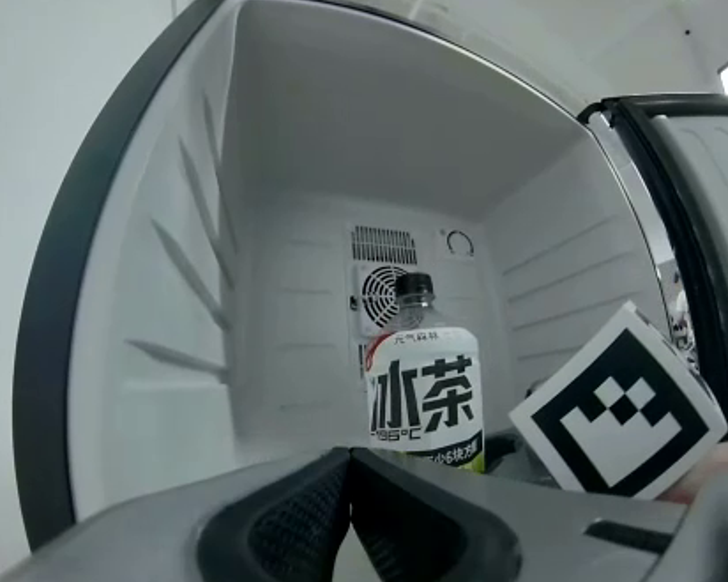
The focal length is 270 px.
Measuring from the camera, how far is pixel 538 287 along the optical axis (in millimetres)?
319

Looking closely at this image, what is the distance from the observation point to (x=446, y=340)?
16.3cm

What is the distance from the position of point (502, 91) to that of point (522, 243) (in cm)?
19.7

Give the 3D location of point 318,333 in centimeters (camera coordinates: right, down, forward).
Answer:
(-4.8, 4.5, 27.8)

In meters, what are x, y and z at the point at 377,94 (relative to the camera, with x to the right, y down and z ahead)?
(0.014, -0.177, 0.215)

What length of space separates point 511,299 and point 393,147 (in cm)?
25.4

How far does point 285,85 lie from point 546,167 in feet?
1.028

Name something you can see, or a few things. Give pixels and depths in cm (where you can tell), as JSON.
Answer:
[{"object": "dark seal", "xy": [46, 329]}, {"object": "bottle", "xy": [423, 386], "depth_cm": 15.4}]

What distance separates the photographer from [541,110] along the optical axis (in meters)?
0.227

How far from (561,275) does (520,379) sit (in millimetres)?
147

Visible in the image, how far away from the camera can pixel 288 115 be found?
221mm

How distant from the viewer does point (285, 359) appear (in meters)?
0.259

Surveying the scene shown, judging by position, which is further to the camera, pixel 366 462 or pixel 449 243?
pixel 449 243

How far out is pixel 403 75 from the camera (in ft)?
0.649

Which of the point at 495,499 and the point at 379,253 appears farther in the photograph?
the point at 379,253

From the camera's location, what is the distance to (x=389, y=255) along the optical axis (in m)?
0.331

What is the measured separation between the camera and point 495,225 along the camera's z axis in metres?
0.378

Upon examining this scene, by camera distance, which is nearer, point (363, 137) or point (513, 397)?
point (363, 137)
